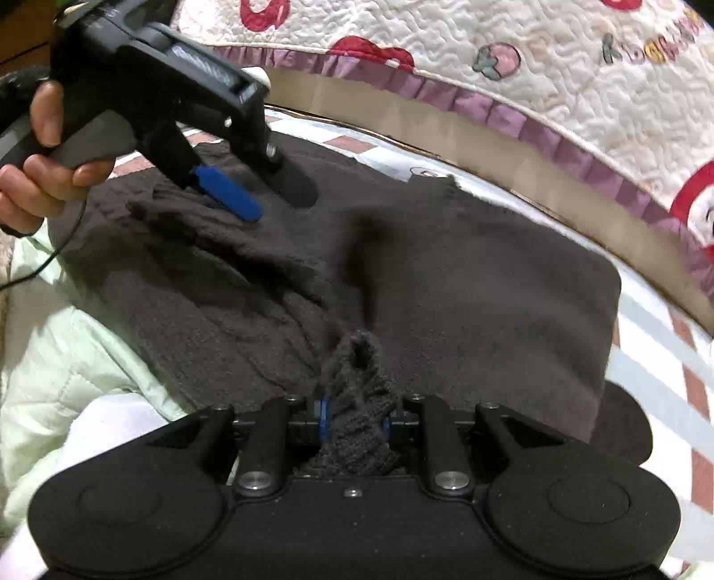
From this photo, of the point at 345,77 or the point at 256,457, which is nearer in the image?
the point at 256,457

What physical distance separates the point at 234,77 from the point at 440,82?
1.489ft

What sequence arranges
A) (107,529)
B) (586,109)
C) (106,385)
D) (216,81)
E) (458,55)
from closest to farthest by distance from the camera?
(107,529) → (216,81) → (106,385) → (586,109) → (458,55)

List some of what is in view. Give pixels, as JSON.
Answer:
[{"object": "pale green padded jacket", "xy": [76, 357]}, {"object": "sweater", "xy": [357, 402]}]

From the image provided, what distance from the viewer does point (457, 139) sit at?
47.5 cm

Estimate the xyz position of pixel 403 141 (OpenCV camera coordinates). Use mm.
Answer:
(91, -298, 530)

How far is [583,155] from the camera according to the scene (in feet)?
1.169

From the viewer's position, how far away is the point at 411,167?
45.7 cm

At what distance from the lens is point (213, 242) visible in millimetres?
193

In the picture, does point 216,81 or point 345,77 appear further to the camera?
point 345,77

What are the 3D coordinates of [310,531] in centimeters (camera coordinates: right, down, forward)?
(-0.7, 3.6, 4.5)

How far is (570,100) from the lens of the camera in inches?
12.76

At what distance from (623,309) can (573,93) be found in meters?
0.307

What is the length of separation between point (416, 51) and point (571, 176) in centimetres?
31.4

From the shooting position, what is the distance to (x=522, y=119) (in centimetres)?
38.4

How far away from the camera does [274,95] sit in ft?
1.978

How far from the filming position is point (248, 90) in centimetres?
11.0

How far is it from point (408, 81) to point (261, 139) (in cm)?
45.9
